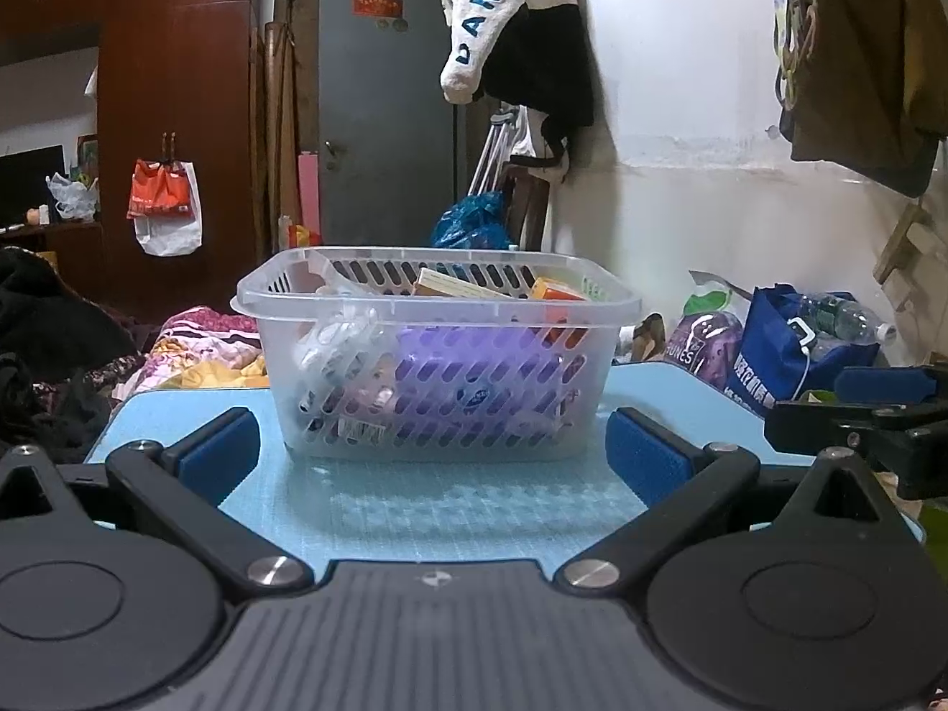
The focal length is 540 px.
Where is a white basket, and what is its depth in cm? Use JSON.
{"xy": [373, 369], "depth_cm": 35.8}
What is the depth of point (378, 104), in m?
2.744
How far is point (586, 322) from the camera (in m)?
0.341
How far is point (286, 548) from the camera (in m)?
0.285
